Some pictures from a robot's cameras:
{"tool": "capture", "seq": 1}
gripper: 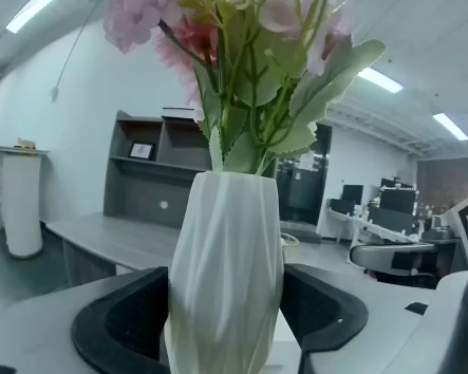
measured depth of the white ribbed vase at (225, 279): 7.5 centimeters
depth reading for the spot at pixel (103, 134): 84.6 centimeters
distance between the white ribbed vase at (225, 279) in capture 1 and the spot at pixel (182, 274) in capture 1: 2.6 centimeters
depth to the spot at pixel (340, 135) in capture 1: 336.4 centimeters
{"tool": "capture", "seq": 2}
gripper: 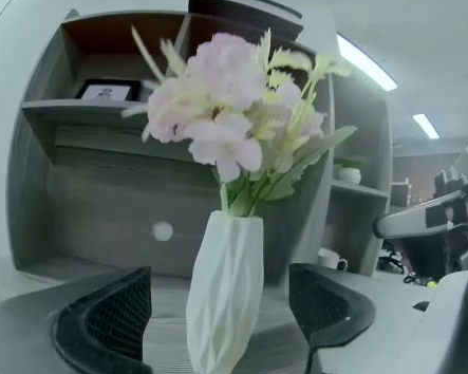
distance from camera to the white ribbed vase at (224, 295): 11.3 centimeters
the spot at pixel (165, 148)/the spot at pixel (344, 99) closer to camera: the spot at pixel (165, 148)
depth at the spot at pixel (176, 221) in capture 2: 33.9 centimeters
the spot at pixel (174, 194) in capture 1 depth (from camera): 84.8 centimeters
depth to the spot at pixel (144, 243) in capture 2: 32.0 centimeters
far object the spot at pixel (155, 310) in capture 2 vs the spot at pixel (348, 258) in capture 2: the spot at pixel (348, 258) in capture 2
